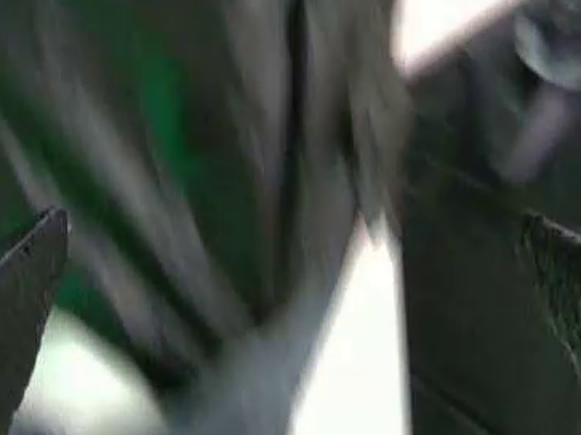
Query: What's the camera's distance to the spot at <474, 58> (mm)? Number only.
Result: 411
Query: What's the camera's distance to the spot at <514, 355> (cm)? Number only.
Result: 37.0
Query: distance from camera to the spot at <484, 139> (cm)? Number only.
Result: 40.0
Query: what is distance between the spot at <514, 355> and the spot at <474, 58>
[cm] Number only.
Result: 16.8
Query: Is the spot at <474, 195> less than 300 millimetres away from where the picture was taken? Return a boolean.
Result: false
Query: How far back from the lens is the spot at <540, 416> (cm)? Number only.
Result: 35.7
